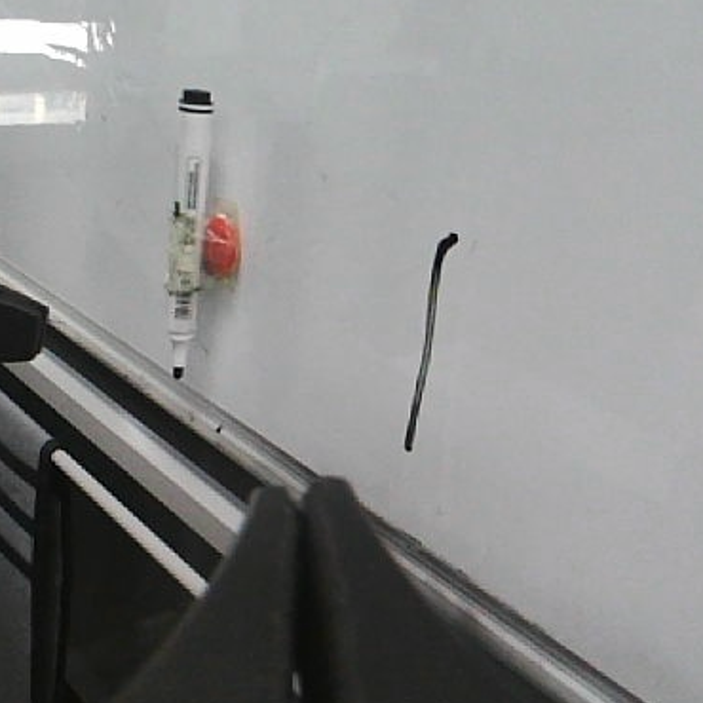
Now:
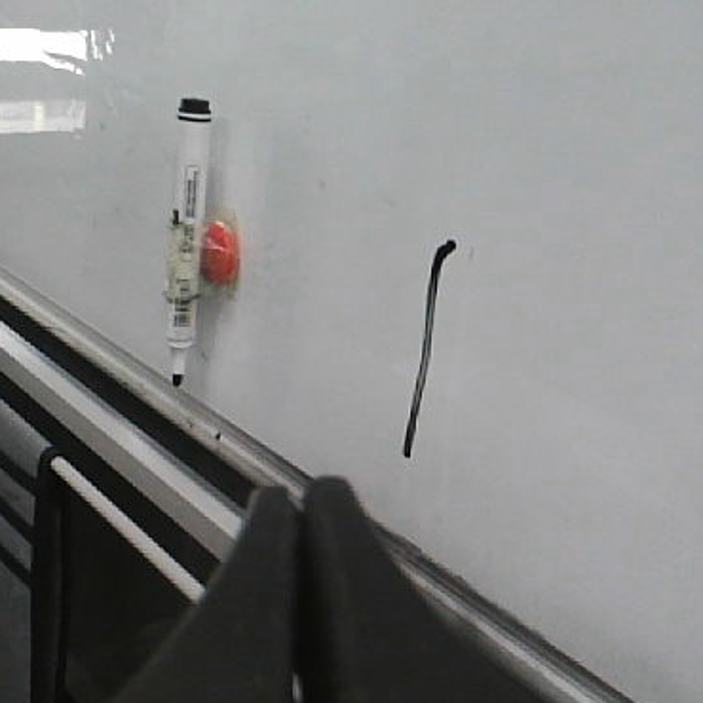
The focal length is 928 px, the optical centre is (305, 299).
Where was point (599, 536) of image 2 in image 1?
[600, 531]
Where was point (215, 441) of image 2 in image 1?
[216, 435]
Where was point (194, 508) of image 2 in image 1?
[195, 501]
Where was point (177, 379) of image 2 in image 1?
[178, 372]
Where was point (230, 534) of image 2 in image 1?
[233, 529]
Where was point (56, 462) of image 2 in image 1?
[56, 455]
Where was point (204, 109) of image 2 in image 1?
[205, 100]
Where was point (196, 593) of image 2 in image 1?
[198, 589]
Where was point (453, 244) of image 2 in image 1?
[455, 237]
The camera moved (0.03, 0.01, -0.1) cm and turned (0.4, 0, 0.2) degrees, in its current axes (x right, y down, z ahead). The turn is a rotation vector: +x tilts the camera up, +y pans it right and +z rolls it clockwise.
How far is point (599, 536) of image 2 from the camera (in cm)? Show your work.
In image 1: (600, 531)
Lens distortion: small
With the camera's turn undone = (600, 531) rotated by (-0.4, 0, -0.2) degrees = (601, 537)
Parallax in x = 601 − 599 = 2 px, too small to triangulate
Depth ≈ 29.9 cm
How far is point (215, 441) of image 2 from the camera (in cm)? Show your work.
In image 1: (216, 435)
Lens distortion: small
With the camera's turn undone = (216, 435) rotated by (-0.4, 0, -0.2) degrees = (216, 442)
Parallax in x = 216 − 215 = 1 px, too small to triangulate
Depth ≈ 45.4 cm
